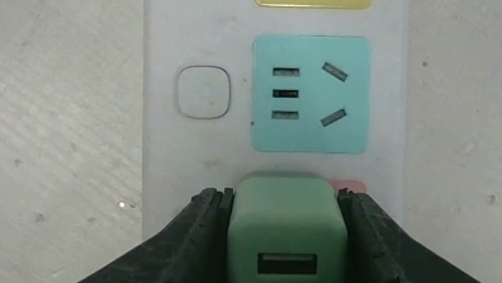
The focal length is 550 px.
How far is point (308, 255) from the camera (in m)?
0.121
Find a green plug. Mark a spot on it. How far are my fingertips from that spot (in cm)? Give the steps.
Where the fingertips would meet: pixel (283, 201), depth ≈ 14.9 cm
Green plug: pixel (285, 229), depth ≈ 12.0 cm
Forward = object depth − fingertip depth = 12.0 − 14.9 = -2.9 cm
Right of the fingertips ≈ 0.1 cm
Down from the fingertips ≈ 0.3 cm
Straight-line distance = √(forward² + right² + down²) = √((-2.9)² + 0.1² + 0.3²) = 2.9 cm
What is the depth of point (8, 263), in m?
0.194
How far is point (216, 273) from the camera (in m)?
0.121
